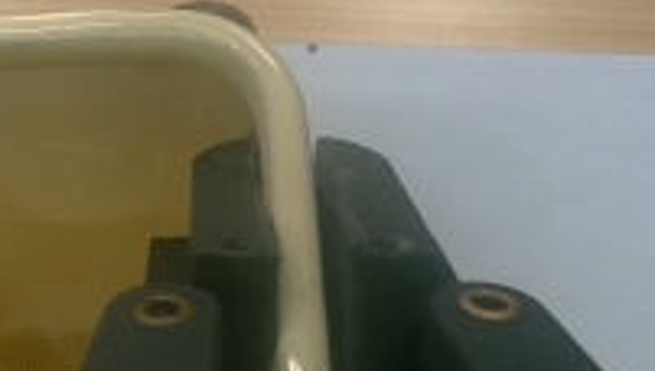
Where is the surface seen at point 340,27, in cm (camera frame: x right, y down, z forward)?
(0.4, -6.6, 29.9)

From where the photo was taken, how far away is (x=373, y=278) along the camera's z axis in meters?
0.08

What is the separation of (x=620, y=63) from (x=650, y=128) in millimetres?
28

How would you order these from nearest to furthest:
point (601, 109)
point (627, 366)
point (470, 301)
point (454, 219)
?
1. point (470, 301)
2. point (627, 366)
3. point (454, 219)
4. point (601, 109)

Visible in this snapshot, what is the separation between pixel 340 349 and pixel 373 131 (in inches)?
6.74

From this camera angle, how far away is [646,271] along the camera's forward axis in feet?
0.72

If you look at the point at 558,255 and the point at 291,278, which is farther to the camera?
the point at 558,255

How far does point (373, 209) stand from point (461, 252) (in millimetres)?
142

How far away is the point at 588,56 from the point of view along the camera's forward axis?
0.26 metres

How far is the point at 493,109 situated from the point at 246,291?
0.19 meters

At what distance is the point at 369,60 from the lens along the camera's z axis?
26.3 cm

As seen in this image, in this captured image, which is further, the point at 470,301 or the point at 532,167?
the point at 532,167

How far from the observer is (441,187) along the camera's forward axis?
0.768 feet

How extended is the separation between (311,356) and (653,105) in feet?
0.70

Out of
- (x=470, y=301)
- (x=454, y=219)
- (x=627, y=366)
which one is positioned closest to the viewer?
(x=470, y=301)

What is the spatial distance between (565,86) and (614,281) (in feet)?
0.24

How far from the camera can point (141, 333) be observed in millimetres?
65

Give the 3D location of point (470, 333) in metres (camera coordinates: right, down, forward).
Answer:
(0.013, 0.014, 0.070)

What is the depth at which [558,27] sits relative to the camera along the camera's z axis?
30.0 cm

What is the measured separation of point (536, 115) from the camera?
0.25m

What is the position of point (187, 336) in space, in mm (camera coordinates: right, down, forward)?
(-13, 14, 65)

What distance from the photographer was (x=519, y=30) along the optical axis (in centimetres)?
29.9
